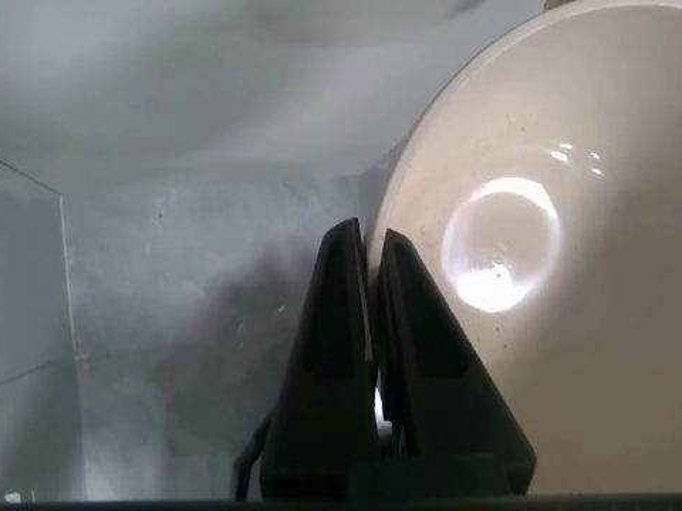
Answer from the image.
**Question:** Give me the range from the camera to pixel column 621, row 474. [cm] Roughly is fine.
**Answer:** 15

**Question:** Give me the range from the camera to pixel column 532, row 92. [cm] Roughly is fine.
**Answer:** 14

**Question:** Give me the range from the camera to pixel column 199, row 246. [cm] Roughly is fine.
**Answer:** 68

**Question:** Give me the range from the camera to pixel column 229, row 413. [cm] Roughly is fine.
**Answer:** 71

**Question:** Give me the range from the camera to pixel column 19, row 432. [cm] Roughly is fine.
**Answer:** 47

